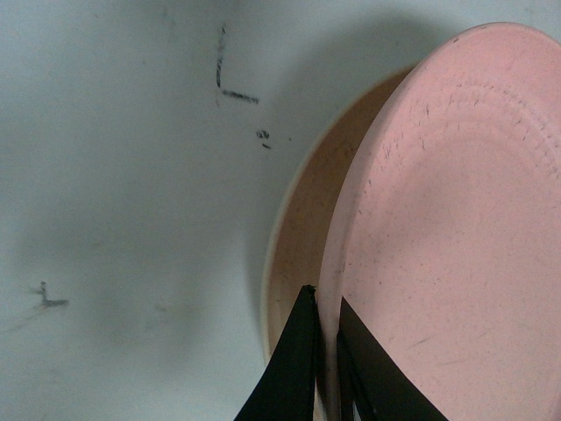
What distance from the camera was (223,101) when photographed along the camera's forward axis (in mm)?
146

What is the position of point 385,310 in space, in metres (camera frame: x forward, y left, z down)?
(0.125, -0.038, 0.034)

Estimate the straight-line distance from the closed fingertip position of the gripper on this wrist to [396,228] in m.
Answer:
0.046

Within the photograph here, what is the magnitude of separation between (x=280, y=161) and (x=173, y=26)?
6.9 cm

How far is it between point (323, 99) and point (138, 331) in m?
0.126

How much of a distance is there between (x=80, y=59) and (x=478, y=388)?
209 mm

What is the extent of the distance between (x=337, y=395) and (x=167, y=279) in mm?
82

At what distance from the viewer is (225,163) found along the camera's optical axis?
14.6 centimetres

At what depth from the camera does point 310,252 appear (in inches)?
5.83

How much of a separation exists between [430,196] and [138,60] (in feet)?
0.411

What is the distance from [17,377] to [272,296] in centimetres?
9.4

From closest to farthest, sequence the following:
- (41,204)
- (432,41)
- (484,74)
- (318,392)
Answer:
(318,392) → (41,204) → (484,74) → (432,41)

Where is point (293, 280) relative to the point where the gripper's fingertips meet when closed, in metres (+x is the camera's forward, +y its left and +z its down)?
(0.045, 0.003, 0.006)

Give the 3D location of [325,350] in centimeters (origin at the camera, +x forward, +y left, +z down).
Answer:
(8.2, -1.1, 3.2)

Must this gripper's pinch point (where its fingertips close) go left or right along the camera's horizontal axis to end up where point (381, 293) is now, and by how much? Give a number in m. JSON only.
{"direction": "right", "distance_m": 0.027}

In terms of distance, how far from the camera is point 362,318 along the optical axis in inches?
4.73

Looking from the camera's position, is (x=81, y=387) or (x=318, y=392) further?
(x=81, y=387)

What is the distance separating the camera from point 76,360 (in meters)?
0.125

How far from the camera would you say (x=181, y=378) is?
0.456 feet

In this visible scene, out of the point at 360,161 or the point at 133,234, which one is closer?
the point at 360,161

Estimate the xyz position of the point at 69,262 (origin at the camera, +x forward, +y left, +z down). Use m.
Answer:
(0.125, 0.076, 0.017)

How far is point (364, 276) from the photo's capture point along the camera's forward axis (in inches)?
4.74

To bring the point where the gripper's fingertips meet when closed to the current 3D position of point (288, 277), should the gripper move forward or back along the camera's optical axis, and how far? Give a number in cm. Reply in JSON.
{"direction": "forward", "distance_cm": 4.6}

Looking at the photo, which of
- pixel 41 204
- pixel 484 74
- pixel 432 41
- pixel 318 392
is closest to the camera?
pixel 318 392

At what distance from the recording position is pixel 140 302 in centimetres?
13.3

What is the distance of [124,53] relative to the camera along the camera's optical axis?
0.431 ft

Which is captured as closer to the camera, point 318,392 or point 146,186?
point 318,392
